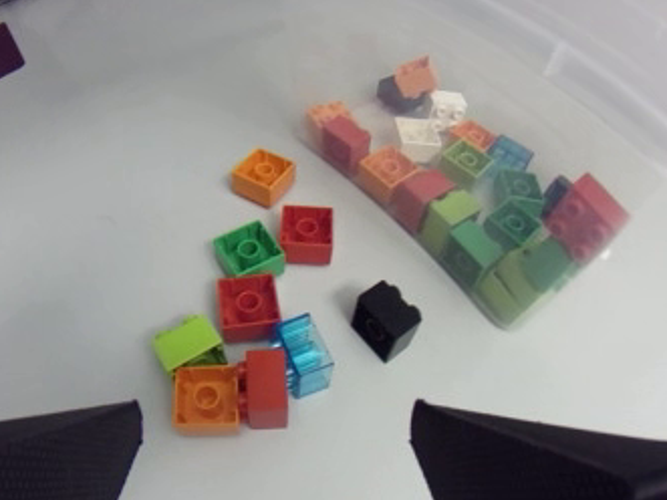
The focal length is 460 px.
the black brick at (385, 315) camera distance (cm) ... 23
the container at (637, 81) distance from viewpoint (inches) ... 8
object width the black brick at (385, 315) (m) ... 0.04
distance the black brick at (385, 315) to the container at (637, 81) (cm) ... 24
